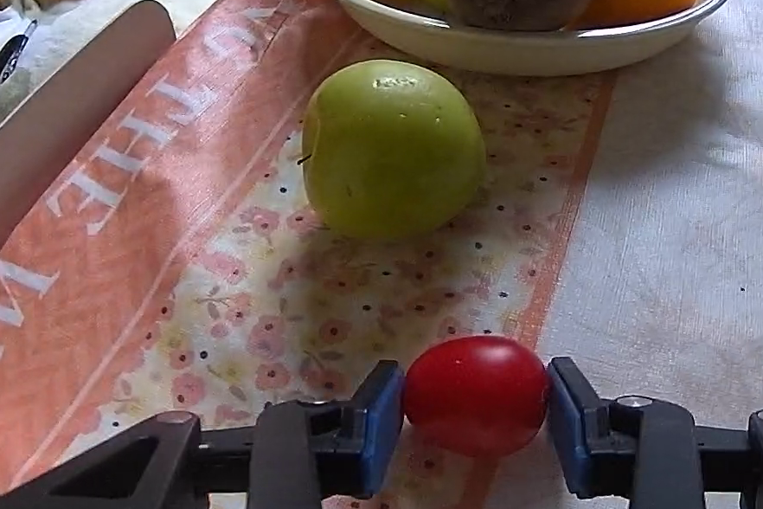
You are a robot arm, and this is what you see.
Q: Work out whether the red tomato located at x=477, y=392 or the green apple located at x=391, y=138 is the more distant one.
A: The green apple.
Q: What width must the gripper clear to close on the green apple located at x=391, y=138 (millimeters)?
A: About 53 mm.
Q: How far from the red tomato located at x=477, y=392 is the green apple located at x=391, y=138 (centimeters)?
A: About 7.4 cm.
